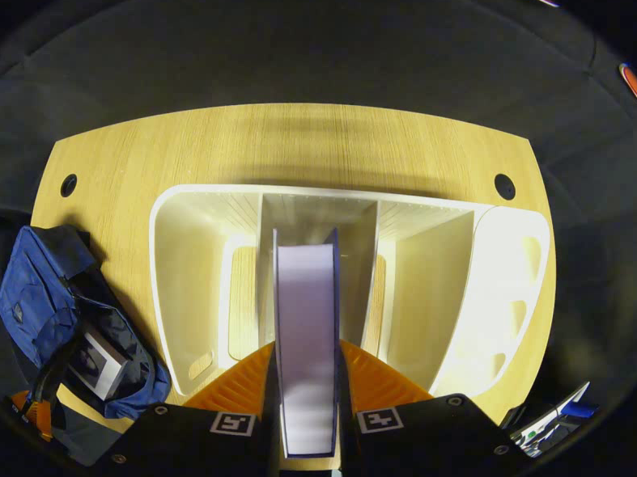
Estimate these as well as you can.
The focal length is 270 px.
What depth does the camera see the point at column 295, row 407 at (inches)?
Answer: 4.1 in from the camera.
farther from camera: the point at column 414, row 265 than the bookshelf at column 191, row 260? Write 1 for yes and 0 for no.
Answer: 1
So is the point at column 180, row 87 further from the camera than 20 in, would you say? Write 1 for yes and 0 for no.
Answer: 0
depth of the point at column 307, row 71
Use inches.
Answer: Roughly 10.7 in.
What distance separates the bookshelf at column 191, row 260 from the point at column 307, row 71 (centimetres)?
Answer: About 30.0 cm.
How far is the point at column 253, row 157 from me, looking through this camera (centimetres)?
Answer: Around 37.3 cm.
